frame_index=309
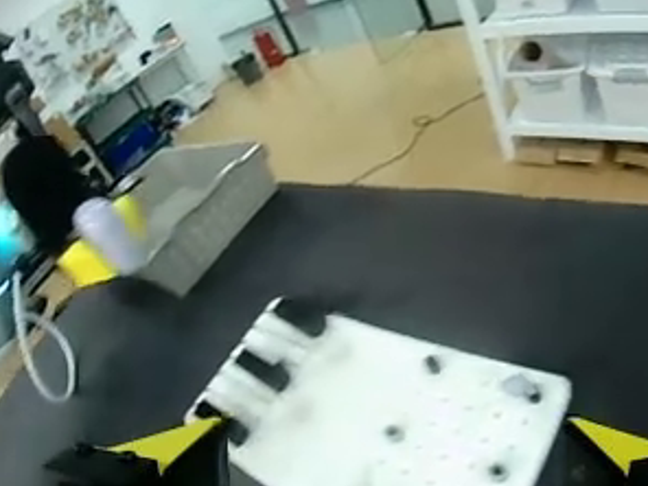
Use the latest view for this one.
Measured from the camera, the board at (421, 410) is 12.0 inches away.
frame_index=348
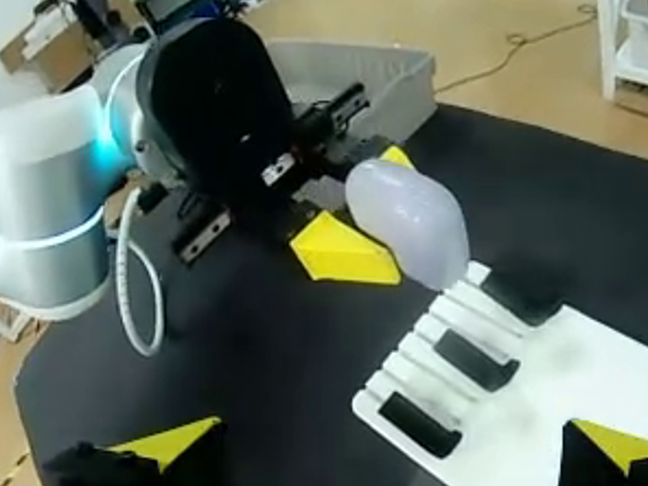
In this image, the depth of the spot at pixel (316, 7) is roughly 126.7 inches.
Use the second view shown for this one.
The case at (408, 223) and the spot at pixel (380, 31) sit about 105.4 inches from each other.
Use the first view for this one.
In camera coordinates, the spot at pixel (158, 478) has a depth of 2.9 inches.
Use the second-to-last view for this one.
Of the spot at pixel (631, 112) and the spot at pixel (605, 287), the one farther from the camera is the spot at pixel (631, 112).
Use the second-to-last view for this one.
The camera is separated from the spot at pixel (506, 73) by 57.4 inches.
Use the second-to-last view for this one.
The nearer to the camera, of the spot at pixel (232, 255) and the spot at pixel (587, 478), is the spot at pixel (587, 478).
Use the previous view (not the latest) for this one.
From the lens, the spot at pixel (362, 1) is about 130.0 inches away.
